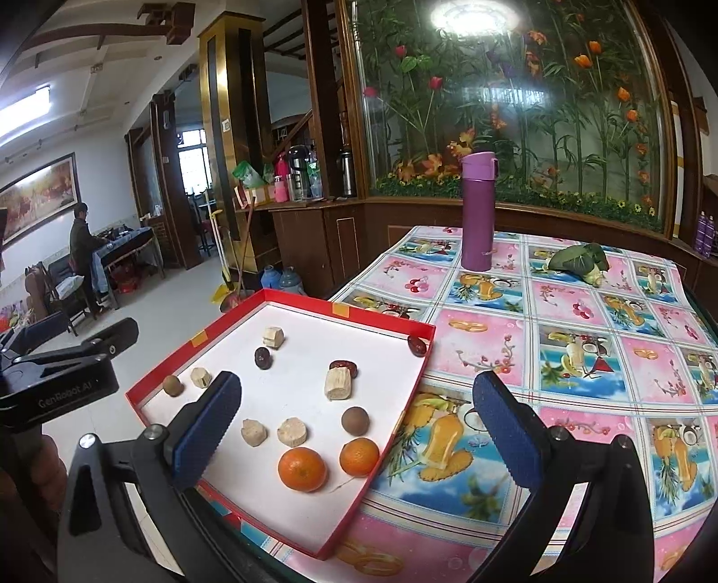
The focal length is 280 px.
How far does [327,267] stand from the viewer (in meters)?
1.676

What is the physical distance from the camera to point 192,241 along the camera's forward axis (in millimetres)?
3262

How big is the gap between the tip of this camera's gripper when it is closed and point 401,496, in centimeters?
12.3

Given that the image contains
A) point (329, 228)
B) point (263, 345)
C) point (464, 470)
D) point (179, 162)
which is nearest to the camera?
point (464, 470)

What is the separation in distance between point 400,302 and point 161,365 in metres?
0.345

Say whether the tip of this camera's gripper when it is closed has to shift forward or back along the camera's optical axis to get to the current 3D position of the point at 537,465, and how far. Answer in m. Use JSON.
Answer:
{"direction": "back", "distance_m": 0.076}

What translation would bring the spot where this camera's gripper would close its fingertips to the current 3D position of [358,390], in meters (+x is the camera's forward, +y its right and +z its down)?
(0.133, 0.001, 0.057)

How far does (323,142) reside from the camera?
1.461 metres

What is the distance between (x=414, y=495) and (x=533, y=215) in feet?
4.350

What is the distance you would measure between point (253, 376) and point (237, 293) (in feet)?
6.111

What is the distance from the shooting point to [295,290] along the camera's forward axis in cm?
168.1

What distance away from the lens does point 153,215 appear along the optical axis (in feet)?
10.482

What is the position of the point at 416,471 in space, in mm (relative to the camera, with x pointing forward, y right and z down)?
(183, 48, 138)

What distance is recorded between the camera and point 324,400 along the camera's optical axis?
0.826ft

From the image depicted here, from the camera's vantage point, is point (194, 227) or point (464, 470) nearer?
point (464, 470)

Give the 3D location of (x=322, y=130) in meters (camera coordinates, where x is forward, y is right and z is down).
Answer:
(1.433, -0.196, -0.990)

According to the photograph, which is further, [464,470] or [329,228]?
[329,228]

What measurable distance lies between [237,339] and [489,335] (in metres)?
0.329

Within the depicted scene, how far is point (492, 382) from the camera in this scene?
91 millimetres

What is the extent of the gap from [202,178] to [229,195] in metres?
3.140

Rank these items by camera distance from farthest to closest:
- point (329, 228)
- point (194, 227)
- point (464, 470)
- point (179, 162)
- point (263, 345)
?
point (194, 227) > point (179, 162) > point (329, 228) > point (263, 345) > point (464, 470)

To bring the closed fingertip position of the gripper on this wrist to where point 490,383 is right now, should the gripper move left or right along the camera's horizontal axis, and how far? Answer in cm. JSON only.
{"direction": "right", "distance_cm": 4.9}

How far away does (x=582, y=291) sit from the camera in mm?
380

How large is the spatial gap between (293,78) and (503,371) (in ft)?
16.877

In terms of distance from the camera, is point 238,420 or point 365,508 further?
point 238,420

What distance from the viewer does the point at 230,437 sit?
21.1cm

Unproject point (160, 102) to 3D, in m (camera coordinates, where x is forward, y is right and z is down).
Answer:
(2.179, -2.481, -2.453)
